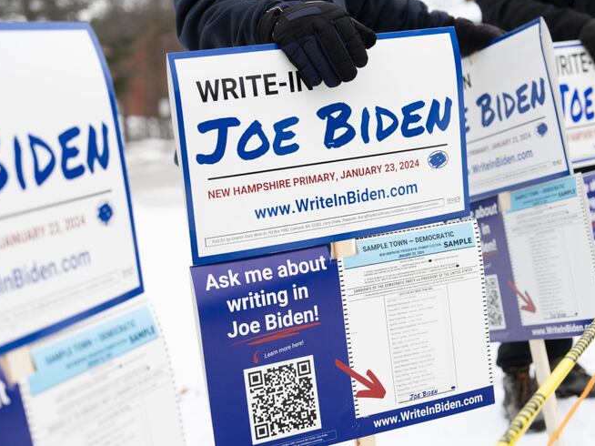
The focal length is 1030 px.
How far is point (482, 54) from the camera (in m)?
2.290
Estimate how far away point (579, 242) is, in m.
2.171
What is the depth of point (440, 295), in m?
1.864
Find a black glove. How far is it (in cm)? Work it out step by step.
Pixel: (318, 40)
Opposite edges: (261, 16), (367, 60)
Size in the image = √((367 − 261)² + (60 − 16)²) = 115 px
True size ≈ 19.0 cm
Depth = focal length × true size / size in the image = 1030 × 19.0 / 115 = 170.2 cm
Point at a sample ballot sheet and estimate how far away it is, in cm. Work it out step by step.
Pixel: (417, 312)
Opposite edges: (406, 405), (426, 228)
Size in the image = √((426 − 406)² + (405 − 228)²) = 178 px
True size ≈ 32.0 cm
Depth = focal length × true size / size in the image = 1030 × 32.0 / 178 = 185.2 cm
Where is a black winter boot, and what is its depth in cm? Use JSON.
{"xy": [582, 381], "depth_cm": 271.5}
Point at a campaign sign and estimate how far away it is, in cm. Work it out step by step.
Pixel: (318, 146)
Opposite edges: (182, 165), (460, 124)
Size in the image = √((460 − 182)² + (165 − 124)²) = 281 px
True size ≈ 48.8 cm
Depth = focal length × true size / size in the image = 1030 × 48.8 / 281 = 178.9 cm
